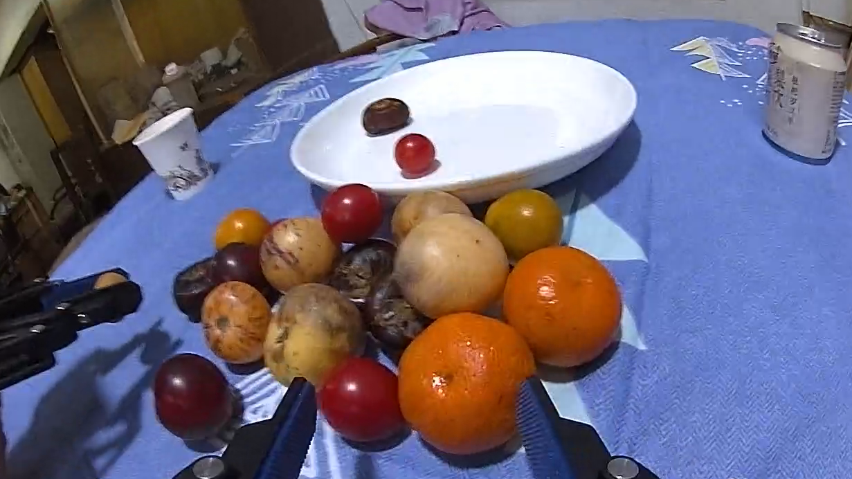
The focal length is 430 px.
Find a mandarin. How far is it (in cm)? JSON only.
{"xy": [462, 381], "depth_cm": 12.3}
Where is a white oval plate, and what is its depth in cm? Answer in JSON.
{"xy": [613, 85], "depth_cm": 27.1}
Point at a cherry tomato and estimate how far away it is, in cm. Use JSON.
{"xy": [414, 152], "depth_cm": 26.2}
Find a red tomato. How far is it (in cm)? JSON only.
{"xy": [358, 400], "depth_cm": 14.3}
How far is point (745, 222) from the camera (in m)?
0.180
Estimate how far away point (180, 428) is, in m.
0.158
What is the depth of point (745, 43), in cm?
34.9
